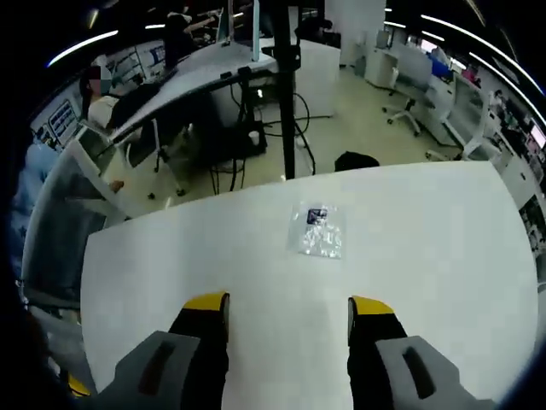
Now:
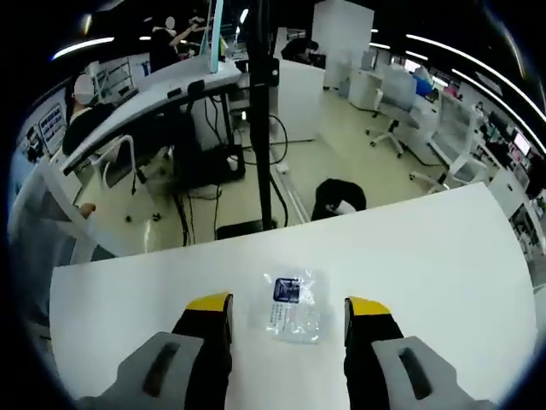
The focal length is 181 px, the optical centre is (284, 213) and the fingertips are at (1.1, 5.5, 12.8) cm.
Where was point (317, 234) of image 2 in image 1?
[333, 188]
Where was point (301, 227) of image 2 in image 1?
[319, 178]
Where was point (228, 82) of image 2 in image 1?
[265, 68]
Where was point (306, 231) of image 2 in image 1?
[323, 184]
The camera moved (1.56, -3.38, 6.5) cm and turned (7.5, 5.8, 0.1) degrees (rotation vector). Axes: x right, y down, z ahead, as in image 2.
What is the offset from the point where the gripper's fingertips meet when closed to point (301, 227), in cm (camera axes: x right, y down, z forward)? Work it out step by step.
Match in image 1: (319, 178)
Lens distortion: too large to triangulate
Estimated depth ≈ 18.0 cm
Right of the camera = (x - centre x) * depth / focal length = (301 - 284) * 18.0 / 181 = 1.7 cm
Down from the camera = (y - centre y) * depth / focal length = (227 - 213) * 18.0 / 181 = 1.4 cm
Offset = (right, down, depth) - fingertips = (1.7, 1.4, 18.0) - (1.1, 5.5, 12.8) = (0.6, -4.1, 5.2) cm
Would closing now pinch that exact spot? no
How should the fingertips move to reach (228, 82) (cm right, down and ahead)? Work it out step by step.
Match in image 1: (265, 68)
Lens distortion: too large to triangulate
Estimated depth ≈ 13.7 cm
Right of the camera ≈ -5.5 cm
Down from the camera ≈ -13.0 cm
Offset = (right, down, depth) - fingertips = (-5.5, -13.0, 13.7) - (1.1, 5.5, 12.8) = (-6.6, -18.5, 0.9) cm
Would closing now pinch that exact spot? no
